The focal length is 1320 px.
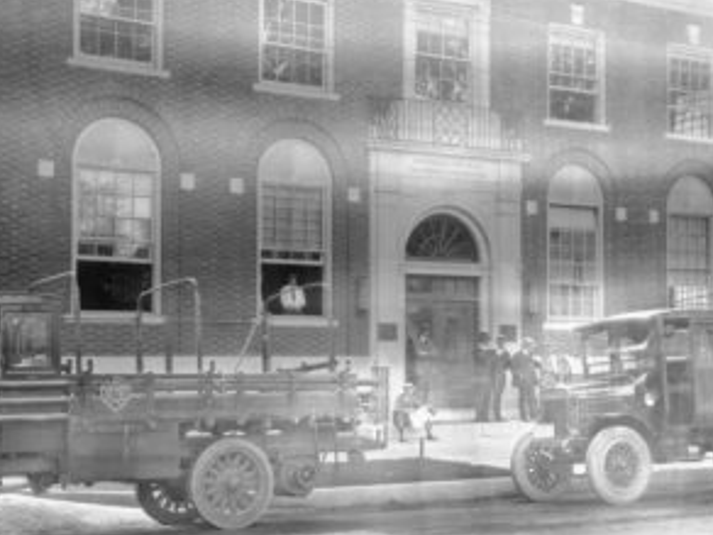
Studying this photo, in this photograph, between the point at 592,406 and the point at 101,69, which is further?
the point at 101,69

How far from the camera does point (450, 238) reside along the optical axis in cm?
2590

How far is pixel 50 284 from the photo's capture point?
67.8ft

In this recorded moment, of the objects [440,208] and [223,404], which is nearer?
[223,404]

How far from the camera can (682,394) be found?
15996mm

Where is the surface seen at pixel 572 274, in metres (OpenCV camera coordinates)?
(4.49, 0.14, 27.40)

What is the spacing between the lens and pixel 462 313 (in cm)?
2594

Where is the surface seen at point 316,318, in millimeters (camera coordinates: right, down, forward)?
(-731, 922, 23885)

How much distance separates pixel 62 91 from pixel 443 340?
29.6ft

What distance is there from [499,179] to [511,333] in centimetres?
304

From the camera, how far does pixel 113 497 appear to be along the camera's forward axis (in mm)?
15113

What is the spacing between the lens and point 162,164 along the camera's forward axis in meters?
22.2

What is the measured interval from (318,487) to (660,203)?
49.6 feet

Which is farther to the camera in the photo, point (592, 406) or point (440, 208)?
point (440, 208)

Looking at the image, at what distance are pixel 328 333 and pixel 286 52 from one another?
16.9 feet

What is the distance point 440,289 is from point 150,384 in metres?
13.3

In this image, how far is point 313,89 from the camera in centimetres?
2383

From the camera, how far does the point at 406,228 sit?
24864mm

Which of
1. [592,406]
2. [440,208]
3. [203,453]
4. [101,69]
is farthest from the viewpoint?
[440,208]

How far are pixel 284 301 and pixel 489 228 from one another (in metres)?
5.52

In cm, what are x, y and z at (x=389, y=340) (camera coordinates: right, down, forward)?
(62, 137, 2477)

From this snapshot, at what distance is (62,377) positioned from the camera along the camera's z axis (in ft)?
41.5

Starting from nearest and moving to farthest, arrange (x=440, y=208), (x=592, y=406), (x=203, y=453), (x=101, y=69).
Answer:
1. (x=203, y=453)
2. (x=592, y=406)
3. (x=101, y=69)
4. (x=440, y=208)
